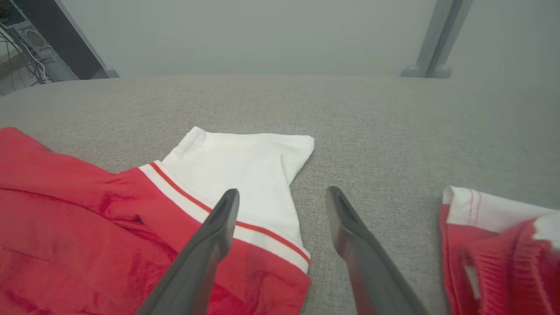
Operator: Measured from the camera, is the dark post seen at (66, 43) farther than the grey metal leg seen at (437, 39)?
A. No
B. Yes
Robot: B
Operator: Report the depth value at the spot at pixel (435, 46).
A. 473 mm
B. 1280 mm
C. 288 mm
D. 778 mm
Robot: A
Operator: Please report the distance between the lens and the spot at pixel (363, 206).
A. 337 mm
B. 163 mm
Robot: B
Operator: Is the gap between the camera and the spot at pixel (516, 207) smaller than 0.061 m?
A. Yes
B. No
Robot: B
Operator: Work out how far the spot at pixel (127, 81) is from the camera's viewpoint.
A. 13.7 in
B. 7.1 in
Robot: A
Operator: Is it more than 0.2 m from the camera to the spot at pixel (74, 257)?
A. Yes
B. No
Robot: B
